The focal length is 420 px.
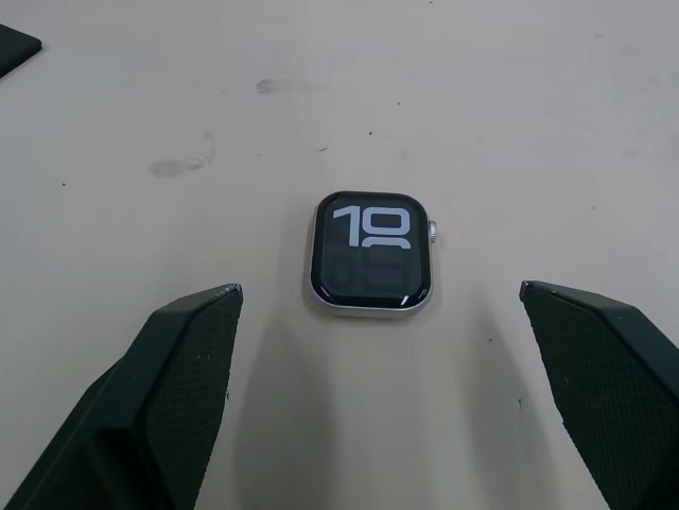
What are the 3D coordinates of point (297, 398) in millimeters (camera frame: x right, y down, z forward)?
(-12, 38, 110)

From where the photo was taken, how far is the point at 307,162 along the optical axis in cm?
15.4

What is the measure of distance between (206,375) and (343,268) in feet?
0.173

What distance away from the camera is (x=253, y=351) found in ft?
0.381

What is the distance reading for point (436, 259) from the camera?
13.2 cm

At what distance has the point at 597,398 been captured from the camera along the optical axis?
7.4 cm

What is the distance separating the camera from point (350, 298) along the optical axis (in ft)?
0.381

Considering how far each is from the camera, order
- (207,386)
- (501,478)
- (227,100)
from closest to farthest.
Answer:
(207,386) < (501,478) < (227,100)

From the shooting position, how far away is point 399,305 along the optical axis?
11.6cm

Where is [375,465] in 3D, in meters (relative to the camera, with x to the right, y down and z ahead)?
(0.008, 0.052, 0.102)

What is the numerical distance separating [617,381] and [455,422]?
4.8 cm

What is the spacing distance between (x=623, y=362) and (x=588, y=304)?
0.044 feet

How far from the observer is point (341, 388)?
4.39 inches

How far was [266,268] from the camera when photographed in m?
0.130

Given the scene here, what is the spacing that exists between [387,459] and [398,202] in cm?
7.3

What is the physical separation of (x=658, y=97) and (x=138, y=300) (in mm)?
219

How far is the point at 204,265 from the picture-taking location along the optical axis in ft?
0.428

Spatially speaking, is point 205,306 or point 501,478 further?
point 501,478

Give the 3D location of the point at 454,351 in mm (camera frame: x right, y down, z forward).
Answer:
(32, 27, 117)

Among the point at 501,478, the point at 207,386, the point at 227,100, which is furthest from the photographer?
the point at 227,100

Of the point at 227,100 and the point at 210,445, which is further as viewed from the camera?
the point at 227,100
